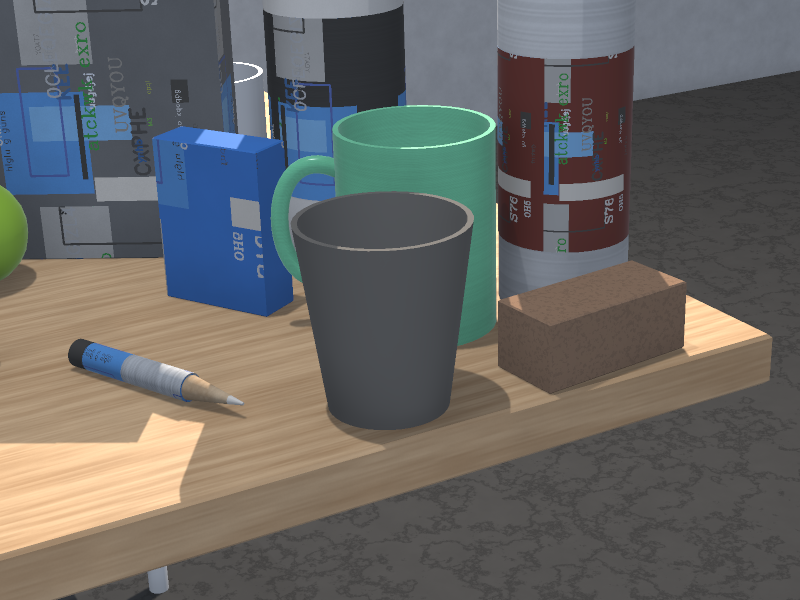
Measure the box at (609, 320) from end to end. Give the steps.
Actual size ~ 10.5 cm
Edge pixels: (498, 354), (685, 298)
Apparent size = sqrt((685 - 498)**2 + (354 - 298)**2) = 195 px
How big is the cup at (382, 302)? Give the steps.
Actual size ~ 12.2 cm
Edge pixels: (382, 191), (382, 429)
Apparent size = 429 - 191 = 238 px
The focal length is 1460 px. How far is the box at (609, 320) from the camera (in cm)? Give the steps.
Distance from the camera = focal length * actual size / apparent size = 1460 * 10.5 / 195 = 78.6 cm
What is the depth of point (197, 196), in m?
0.846
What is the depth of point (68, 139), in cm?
92.1
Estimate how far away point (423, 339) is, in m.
0.694
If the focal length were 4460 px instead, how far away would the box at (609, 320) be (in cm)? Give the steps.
Distance from the camera = focal length * actual size / apparent size = 4460 * 10.5 / 195 = 240.2 cm
